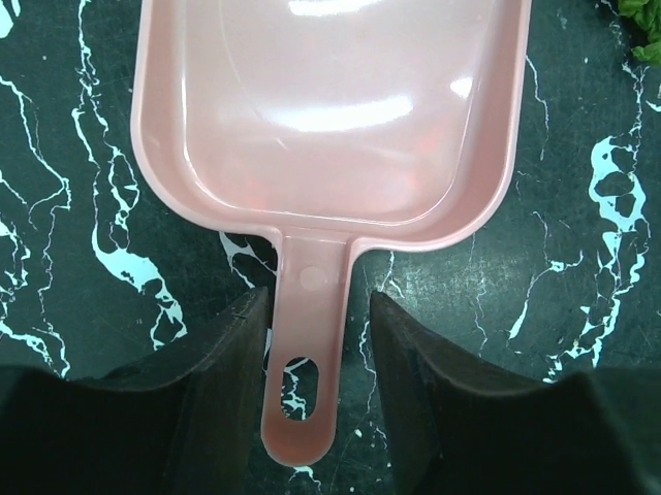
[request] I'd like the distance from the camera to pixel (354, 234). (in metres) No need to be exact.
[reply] 0.14m
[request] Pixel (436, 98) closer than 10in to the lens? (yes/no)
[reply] Yes
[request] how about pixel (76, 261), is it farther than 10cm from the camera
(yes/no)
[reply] Yes
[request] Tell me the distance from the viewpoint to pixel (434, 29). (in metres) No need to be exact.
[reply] 0.16m
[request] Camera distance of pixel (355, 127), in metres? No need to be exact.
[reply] 0.17m
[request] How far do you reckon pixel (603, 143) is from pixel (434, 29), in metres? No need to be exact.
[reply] 0.09m
